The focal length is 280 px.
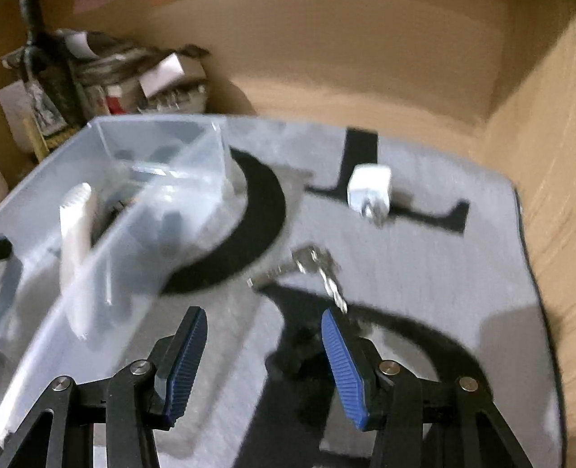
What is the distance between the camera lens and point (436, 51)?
27.7 cm

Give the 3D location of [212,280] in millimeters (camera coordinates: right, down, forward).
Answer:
(-54, 33, 194)

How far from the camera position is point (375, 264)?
0.208m

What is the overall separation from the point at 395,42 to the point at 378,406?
15.63 inches

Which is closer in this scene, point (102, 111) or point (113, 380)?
point (113, 380)

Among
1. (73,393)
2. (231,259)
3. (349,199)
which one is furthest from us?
(349,199)

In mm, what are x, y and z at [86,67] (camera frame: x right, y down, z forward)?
(-284, -251, 271)

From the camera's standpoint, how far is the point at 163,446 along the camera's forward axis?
11.1cm

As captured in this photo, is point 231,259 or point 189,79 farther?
point 189,79

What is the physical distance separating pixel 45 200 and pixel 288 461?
0.967 feet

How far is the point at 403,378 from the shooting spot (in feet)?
0.230

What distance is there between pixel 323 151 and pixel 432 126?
7.74 inches

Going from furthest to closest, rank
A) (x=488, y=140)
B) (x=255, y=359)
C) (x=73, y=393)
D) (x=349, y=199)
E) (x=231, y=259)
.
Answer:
(x=488, y=140), (x=349, y=199), (x=231, y=259), (x=255, y=359), (x=73, y=393)

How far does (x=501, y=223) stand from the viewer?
0.232m

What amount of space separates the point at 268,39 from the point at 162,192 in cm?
30.4

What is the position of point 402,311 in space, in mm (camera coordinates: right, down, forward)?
(81, 53, 179)

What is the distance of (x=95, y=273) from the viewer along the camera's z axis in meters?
0.113

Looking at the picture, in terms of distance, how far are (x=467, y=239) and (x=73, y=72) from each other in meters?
0.527

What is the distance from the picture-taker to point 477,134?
0.335 meters

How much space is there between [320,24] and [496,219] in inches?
12.62

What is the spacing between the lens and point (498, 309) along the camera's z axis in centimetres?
17.5

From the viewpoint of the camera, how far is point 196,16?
30.4 cm

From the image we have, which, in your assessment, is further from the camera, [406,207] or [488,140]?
[488,140]
